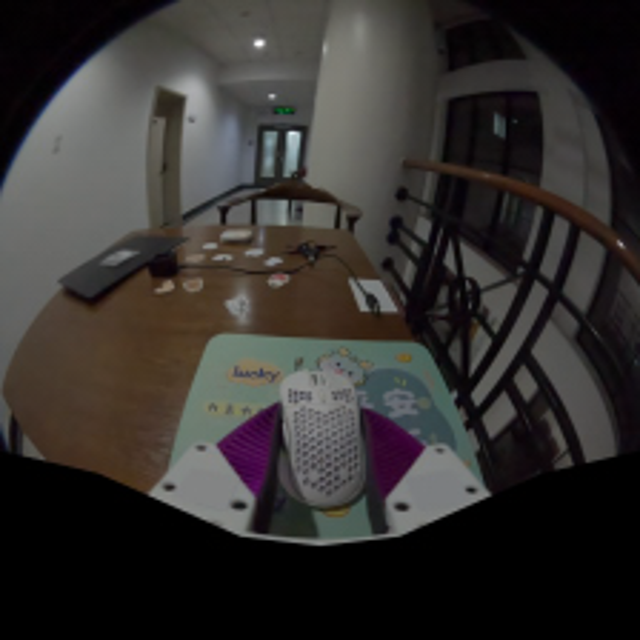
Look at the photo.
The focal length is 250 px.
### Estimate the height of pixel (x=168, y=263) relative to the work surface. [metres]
0.02 m.

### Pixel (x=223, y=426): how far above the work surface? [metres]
0.00 m.

